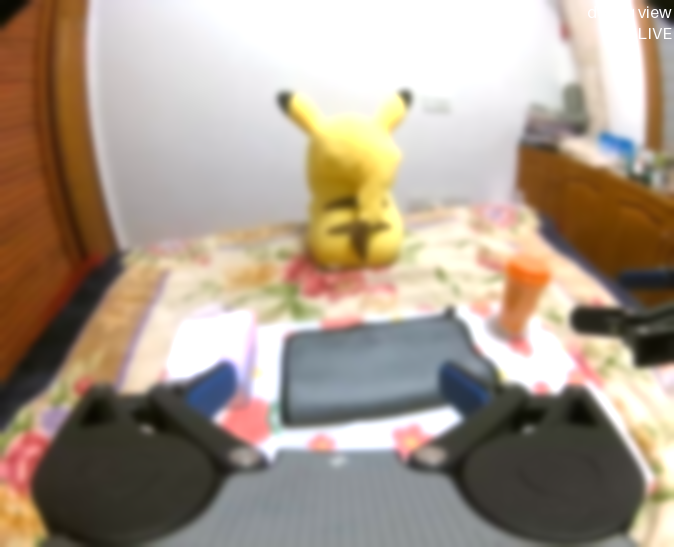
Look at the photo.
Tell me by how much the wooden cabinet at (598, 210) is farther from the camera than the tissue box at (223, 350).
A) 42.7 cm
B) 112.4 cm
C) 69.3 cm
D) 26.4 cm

C

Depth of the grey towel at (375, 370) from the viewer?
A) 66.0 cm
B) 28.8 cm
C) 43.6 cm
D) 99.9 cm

C

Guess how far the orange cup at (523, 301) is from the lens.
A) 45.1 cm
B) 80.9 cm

A

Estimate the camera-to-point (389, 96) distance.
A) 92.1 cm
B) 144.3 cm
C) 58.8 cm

B

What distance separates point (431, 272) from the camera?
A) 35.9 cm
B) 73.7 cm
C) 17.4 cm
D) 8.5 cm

B

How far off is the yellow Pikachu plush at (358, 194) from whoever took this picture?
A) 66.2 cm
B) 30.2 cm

A

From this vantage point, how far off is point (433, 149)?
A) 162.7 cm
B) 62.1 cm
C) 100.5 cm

A

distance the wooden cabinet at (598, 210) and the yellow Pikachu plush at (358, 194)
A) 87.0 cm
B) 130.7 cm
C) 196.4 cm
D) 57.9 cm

B

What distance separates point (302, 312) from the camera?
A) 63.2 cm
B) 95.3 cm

A

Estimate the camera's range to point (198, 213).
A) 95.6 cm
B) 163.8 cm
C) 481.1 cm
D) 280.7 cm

B

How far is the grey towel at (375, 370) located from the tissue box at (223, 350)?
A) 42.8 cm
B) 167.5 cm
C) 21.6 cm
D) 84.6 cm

C

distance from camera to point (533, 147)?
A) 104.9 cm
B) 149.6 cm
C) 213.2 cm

B

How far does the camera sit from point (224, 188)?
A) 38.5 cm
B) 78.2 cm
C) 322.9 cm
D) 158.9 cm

D

